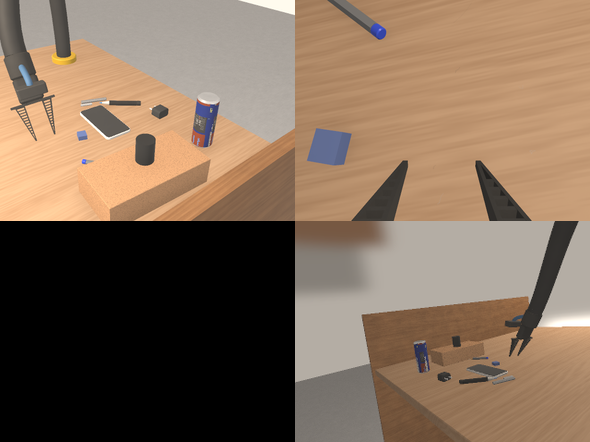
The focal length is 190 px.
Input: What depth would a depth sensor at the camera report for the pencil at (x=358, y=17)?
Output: As far as I can tell, the pencil at (x=358, y=17) is 163 millimeters from the camera.
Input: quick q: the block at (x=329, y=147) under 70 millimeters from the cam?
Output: no
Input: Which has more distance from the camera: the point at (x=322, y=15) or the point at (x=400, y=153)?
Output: When the point at (x=400, y=153) and the point at (x=322, y=15) are compared by camera distance, the farther is the point at (x=322, y=15).
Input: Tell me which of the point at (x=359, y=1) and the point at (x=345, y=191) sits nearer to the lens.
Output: When the point at (x=359, y=1) and the point at (x=345, y=191) are compared by distance to the camera, the closer is the point at (x=345, y=191).
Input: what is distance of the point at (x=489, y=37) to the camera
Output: The estimated depth of the point at (x=489, y=37) from the camera is 155 millimeters.
